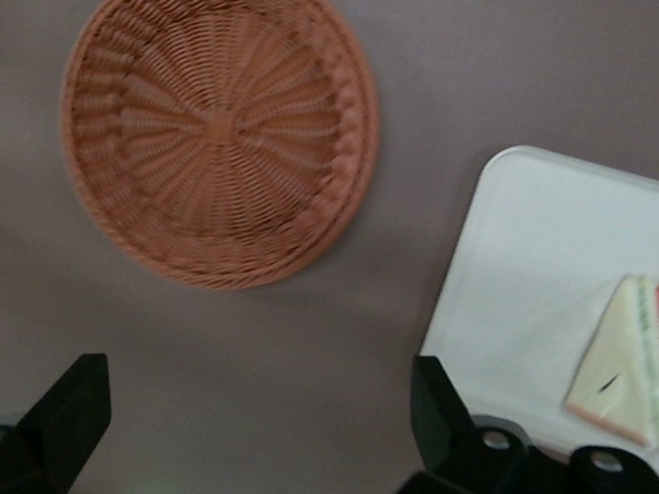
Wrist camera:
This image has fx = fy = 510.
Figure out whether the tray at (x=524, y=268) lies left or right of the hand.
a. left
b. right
b. right
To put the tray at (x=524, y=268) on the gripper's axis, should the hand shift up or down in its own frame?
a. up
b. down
b. down
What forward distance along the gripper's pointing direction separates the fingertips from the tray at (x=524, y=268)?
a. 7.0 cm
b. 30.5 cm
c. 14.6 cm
b. 30.5 cm
